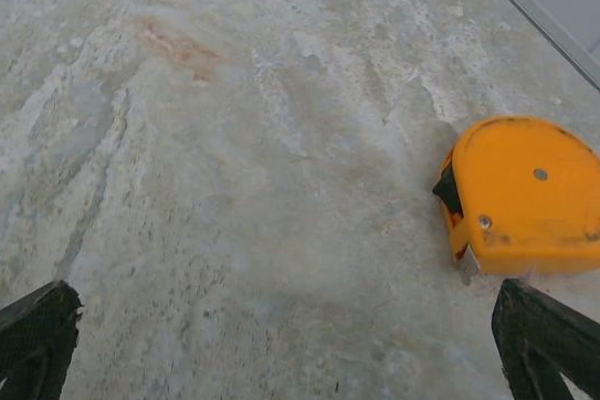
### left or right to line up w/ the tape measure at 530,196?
Right, no doubt.

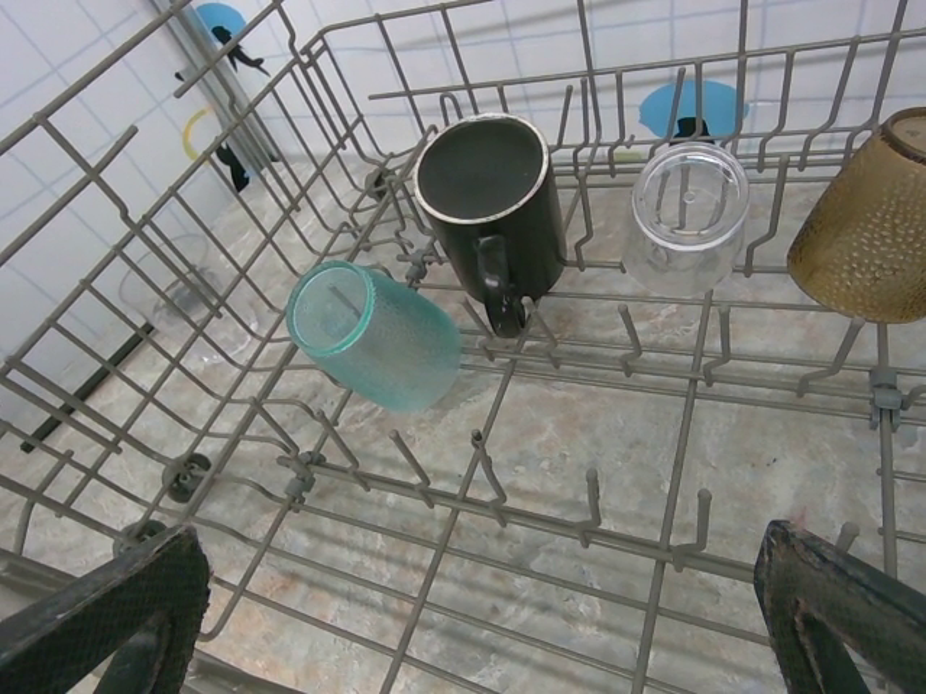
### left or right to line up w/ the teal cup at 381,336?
Left, no doubt.

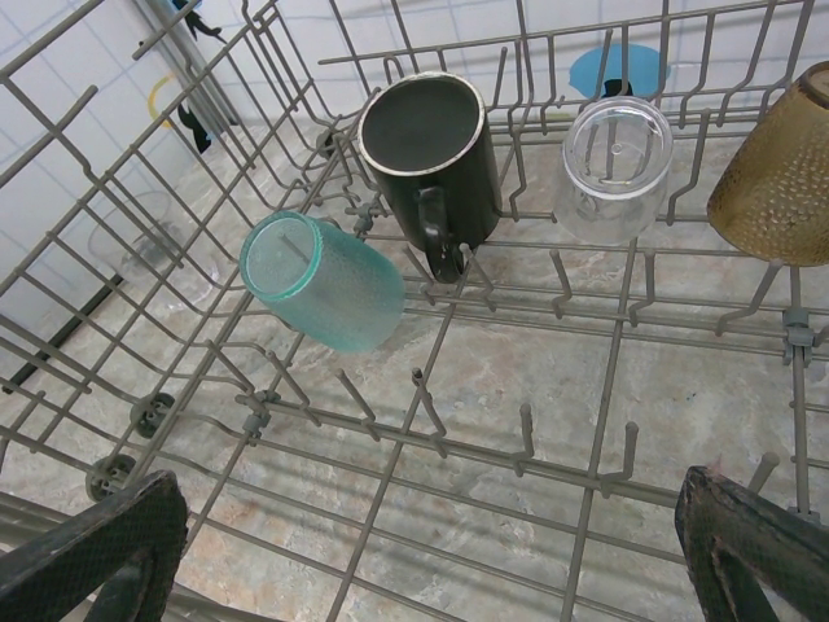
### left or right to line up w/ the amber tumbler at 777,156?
Right, no doubt.

